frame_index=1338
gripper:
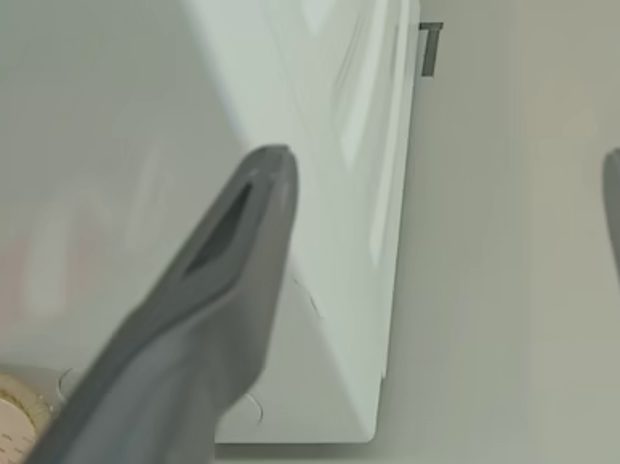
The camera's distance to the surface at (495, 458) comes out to 48.9 cm.
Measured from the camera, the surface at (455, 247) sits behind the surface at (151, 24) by 34.6 cm.
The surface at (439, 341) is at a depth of 54.3 cm.
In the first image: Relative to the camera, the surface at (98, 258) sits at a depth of 34.9 cm.
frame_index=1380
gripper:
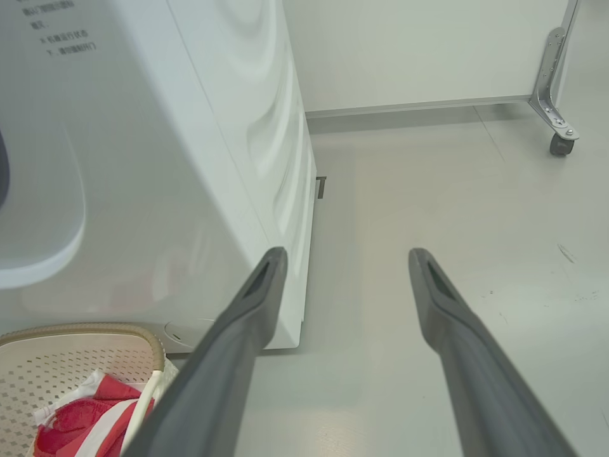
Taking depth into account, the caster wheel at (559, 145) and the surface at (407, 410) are 66.6 cm apart.
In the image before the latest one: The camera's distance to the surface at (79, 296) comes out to 37.7 cm.
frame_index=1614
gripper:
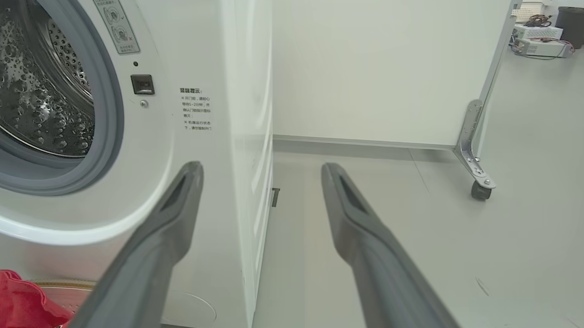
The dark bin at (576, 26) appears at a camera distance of 230.6 cm.
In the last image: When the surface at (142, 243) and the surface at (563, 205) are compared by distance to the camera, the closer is the surface at (142, 243).
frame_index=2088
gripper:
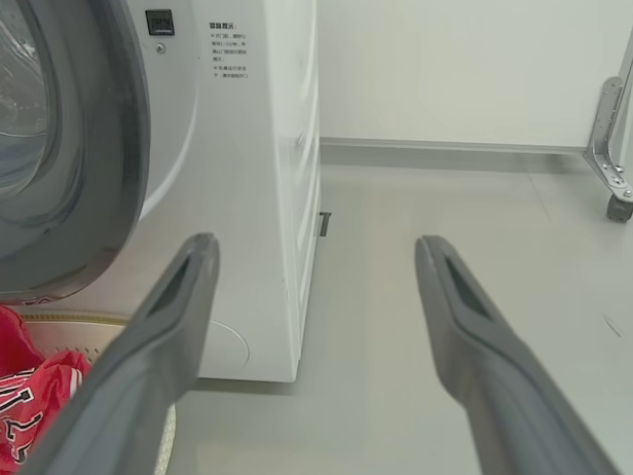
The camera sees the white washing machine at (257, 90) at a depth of 41.0 cm.
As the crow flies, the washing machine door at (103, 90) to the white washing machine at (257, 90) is 13.2 cm.
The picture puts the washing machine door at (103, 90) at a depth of 31.6 cm.
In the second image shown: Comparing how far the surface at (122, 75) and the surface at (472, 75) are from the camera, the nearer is the surface at (122, 75).
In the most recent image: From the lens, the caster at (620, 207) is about 96.0 cm away.
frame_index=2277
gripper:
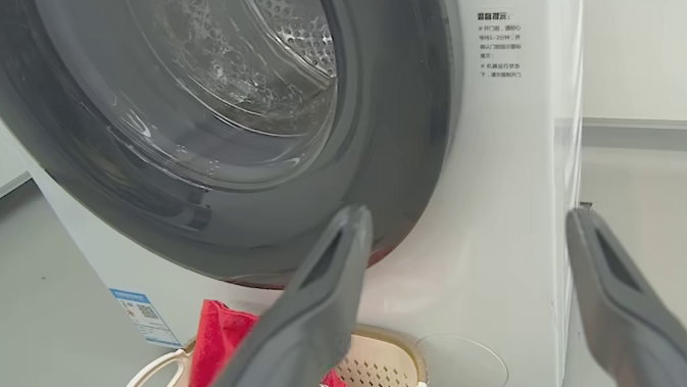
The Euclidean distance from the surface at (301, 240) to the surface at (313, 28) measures 17.6 cm.
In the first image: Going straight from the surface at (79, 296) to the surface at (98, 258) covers 3.6 cm.
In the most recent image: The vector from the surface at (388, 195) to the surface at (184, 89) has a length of 26.9 cm.
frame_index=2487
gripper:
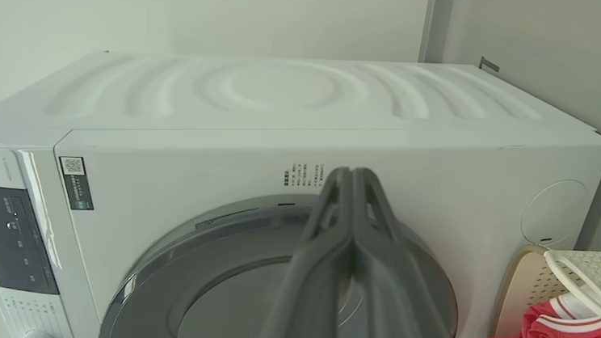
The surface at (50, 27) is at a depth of 72.7 cm.
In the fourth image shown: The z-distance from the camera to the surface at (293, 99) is 50.9 cm.
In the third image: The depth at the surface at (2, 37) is 49.2 cm.
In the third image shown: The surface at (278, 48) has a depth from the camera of 83.3 cm.
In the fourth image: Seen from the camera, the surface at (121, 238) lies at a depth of 38.0 cm.
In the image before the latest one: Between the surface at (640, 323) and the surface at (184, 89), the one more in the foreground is the surface at (640, 323).
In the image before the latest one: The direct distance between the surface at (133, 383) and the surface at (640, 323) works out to 55.1 cm.
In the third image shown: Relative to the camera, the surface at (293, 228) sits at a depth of 77.6 cm.
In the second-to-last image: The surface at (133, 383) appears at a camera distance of 53.8 cm.
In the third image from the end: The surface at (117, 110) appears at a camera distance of 32.0 cm.
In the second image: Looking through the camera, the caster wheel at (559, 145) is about 64.8 cm away.
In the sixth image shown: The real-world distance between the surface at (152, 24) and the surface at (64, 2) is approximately 15.0 cm.
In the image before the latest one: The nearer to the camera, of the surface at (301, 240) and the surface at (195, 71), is the surface at (301, 240).
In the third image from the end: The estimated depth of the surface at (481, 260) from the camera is 89.2 cm.
